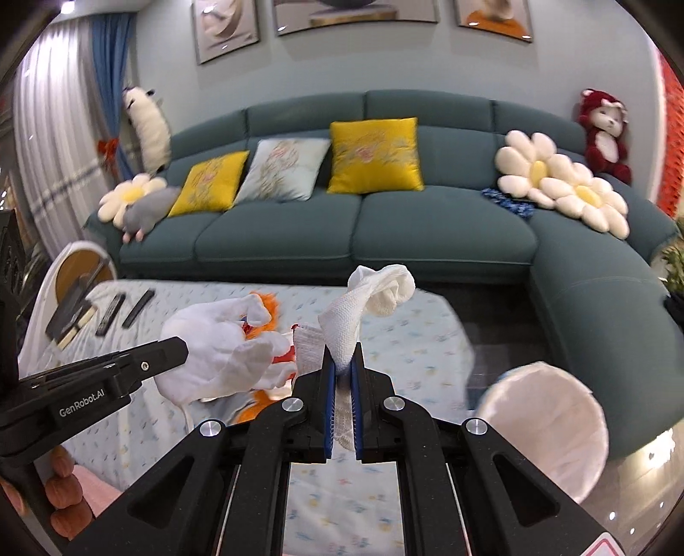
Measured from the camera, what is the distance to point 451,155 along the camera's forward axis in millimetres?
1128

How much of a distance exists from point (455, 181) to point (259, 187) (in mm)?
948

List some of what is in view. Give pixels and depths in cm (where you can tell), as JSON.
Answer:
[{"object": "green sofa", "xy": [428, 231], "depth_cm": 85.7}, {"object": "white knit rag", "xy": [342, 329], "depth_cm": 11.1}, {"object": "white liner", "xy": [552, 424], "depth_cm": 33.2}, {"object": "red plush toy", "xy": [605, 133]}]

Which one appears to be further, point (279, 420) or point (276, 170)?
point (276, 170)

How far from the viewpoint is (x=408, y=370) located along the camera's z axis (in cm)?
40.5

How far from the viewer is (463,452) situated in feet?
0.201

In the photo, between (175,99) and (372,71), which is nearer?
(372,71)

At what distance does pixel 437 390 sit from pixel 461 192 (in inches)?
38.74

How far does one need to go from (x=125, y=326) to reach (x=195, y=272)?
582 mm

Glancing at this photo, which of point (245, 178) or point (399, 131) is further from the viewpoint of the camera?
point (245, 178)

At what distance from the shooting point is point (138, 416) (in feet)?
1.115

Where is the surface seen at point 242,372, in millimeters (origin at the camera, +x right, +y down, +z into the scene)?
(-60, 50, 143)

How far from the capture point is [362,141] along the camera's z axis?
3.585ft

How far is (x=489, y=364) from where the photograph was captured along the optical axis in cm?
84.6

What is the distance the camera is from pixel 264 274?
1.015 m

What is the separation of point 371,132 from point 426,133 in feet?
0.985

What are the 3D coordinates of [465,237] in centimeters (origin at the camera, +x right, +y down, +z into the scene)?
(41.5, -17.0, 82.7)

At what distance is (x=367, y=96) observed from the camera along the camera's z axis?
1145 millimetres
